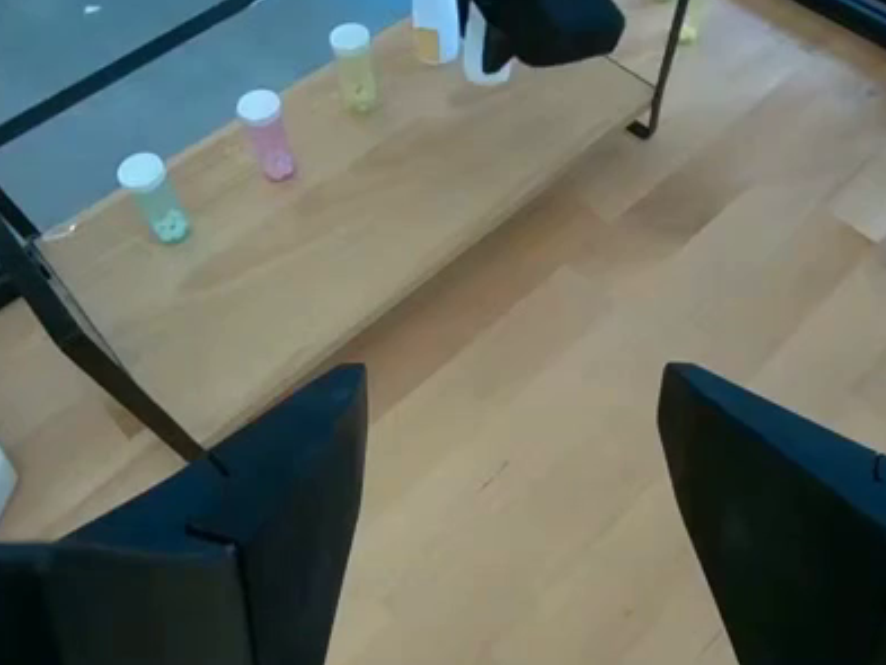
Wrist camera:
- Distance of the yellow bottle from the gripper fingertips (inches)? Roughly is fine.
= 17
